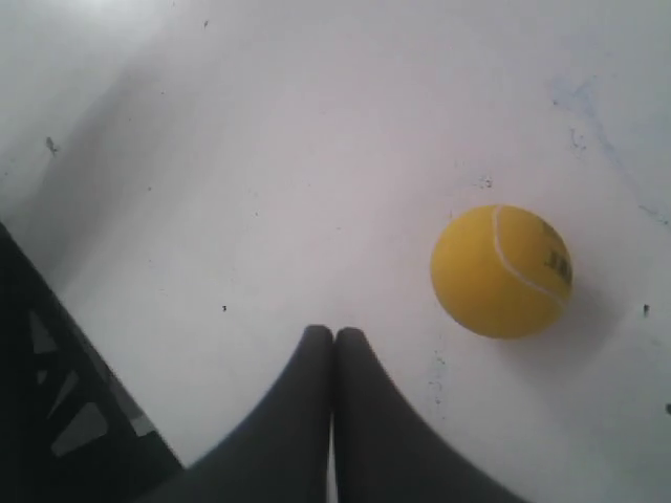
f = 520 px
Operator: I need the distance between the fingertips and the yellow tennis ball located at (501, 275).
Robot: roughly 10.8 centimeters
